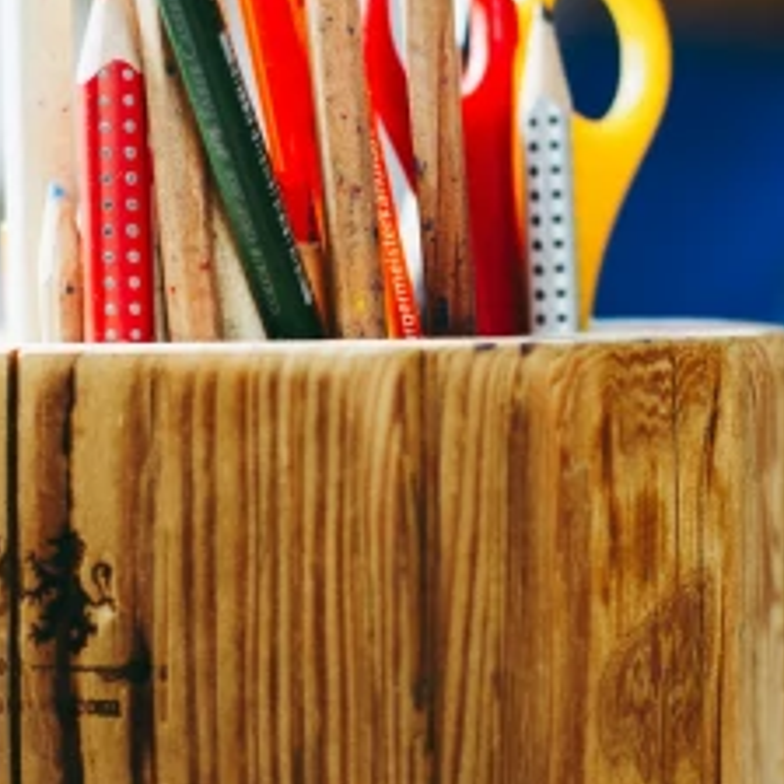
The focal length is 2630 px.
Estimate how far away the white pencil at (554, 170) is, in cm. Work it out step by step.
Opposite edges: (539, 5), (556, 337)
True size across the view: about 5.6 cm
Size in pixels = sqrt((556 - 539)^2 + (337 - 5)^2) = 332 px
Depth = focal length * true size / size in pixels = 2630 * 5.6 / 332 = 44.4 cm
